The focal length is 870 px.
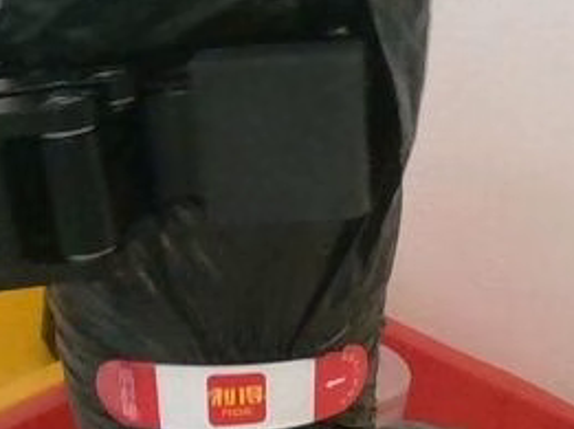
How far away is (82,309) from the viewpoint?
4.05 inches

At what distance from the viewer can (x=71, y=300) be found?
0.340 feet

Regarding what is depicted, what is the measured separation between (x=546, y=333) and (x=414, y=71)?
1.191 ft

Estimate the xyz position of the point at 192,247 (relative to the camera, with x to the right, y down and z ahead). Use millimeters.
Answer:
(-10, 4, 95)

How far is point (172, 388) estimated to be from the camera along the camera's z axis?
109 mm

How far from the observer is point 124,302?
9.9 cm

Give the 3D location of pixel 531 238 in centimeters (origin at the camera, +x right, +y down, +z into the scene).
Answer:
(11.8, 1.3, 43.0)

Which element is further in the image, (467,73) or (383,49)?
(467,73)

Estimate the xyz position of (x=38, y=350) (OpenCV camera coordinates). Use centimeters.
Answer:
(-13.5, 7.4, 45.8)

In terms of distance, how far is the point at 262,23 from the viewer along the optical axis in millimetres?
89

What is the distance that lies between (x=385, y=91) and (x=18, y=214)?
0.134 feet

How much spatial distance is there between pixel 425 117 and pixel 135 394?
1.156 ft

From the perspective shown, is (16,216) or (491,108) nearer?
(16,216)

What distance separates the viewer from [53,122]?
0.078 meters

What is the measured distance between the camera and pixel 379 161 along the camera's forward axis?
0.101 m

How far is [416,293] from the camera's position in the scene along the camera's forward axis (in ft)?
1.552

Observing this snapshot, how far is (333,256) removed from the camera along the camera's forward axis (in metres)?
0.099

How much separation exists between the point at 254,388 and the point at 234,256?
2.1cm

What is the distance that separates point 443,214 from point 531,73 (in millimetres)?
83

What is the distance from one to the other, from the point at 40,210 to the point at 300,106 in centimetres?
2.9
